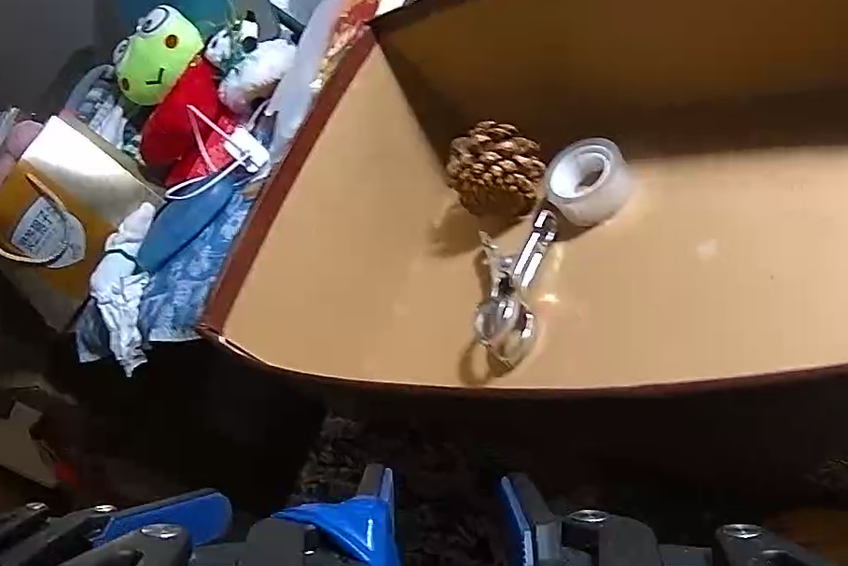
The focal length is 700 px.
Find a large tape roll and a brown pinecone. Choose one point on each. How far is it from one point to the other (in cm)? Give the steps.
Large tape roll: pixel (587, 178), depth ~ 34.1 cm
Brown pinecone: pixel (493, 170), depth ~ 33.3 cm
Difference across the image ~ 4.8 cm
Depth difference = 34.1 - 33.3 = 0.8 cm
Straight-line distance = sqrt(difference across the image**2 + depth difference**2) = sqrt(4.8**2 + 0.8**2) = 4.9 cm
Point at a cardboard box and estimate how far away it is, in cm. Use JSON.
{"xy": [814, 301], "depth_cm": 23.7}
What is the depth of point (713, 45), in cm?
28.7
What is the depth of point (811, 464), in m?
0.156
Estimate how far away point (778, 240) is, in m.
0.260
